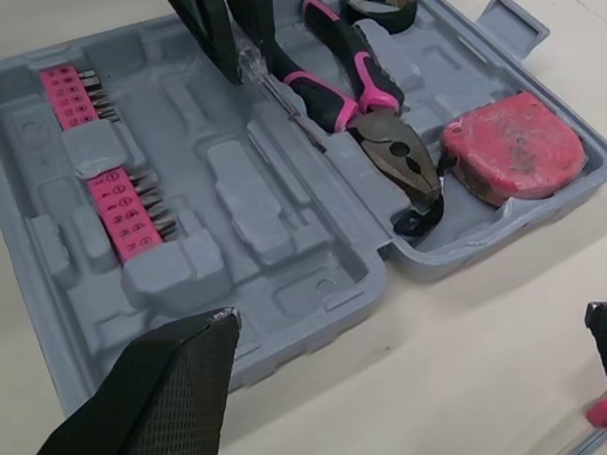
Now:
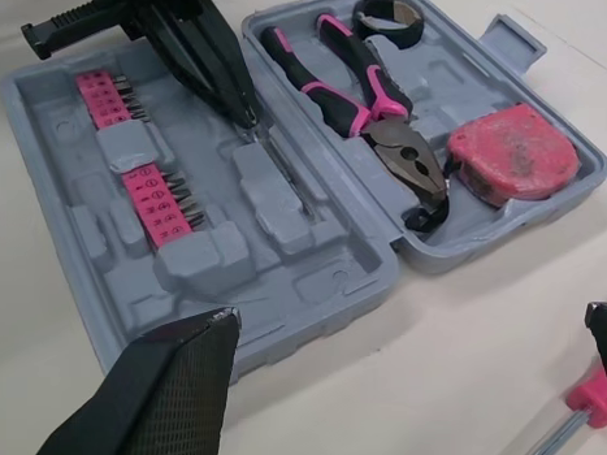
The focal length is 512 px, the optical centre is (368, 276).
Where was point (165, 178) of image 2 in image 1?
[134, 183]
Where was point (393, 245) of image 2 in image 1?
[381, 251]
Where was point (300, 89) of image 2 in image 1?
[283, 79]
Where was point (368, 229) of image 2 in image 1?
[353, 234]
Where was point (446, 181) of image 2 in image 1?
[440, 179]
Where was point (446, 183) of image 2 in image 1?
[440, 181]
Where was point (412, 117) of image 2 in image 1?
[404, 109]
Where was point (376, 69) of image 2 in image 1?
[364, 57]
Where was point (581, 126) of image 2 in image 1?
[588, 114]
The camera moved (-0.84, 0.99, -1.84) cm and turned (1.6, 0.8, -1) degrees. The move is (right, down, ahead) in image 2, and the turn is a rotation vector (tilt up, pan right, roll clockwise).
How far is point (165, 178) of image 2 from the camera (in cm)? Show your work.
Match in image 1: (134, 183)
Lens distortion: small
With the camera's turn undone = (134, 183) rotated by (-1.6, -0.8, 1) degrees = (128, 193)
Shift in x = 128 - 165 = -37 px
Pixels from centre = 128 - 368 = -240 px
Depth = (focal length * move right - pixels from centre * move ahead) / shift = (512 * (-0.84) - (-240) * (-1.84)) / (-37) = (-430.08 - 441.6) / (-37) = -871.68 / (-37) = 23.6 cm
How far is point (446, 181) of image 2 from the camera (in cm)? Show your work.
Match in image 1: (440, 179)
Lens distortion: small
With the camera's turn undone = (440, 179) rotated by (-1.6, -0.8, 1) degrees = (434, 195)
Shift in y = 195 - 181 = 14 px
Pixels from centre = 195 - 276 = -81 px
Depth = (focal length * move down - pixels from centre * move ahead) / shift = (512 * 0.99 - (-81) * (-1.84)) / 14 = (506.88 - 149.04) / 14 = 357.84 / 14 = 25.6 cm
